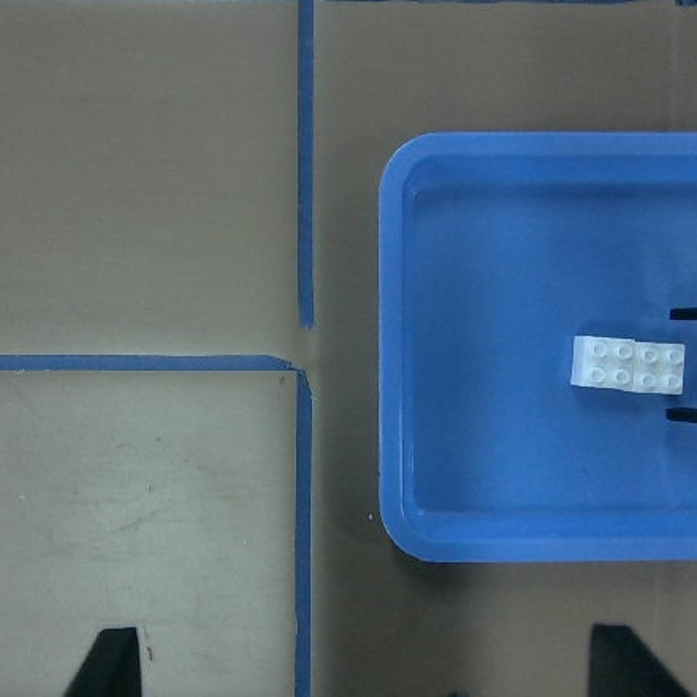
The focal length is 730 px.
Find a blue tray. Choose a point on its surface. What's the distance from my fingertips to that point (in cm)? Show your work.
Where the fingertips would meet: at (368, 634), depth ~ 16.0 cm
Blue tray: at (526, 241), depth ~ 48.1 cm
Forward = object depth - fingertip depth = 48.1 - 16.0 = 32.1 cm
Right of the fingertips ~ 12.8 cm
Down from the fingertips ~ -14.2 cm
Distance = sqrt(forward**2 + right**2 + down**2) = sqrt(32.1**2 + 12.8**2 + (-14.2)**2) = 37.4 cm
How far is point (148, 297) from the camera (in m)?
0.481
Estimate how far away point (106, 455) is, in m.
0.485
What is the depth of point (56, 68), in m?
0.474
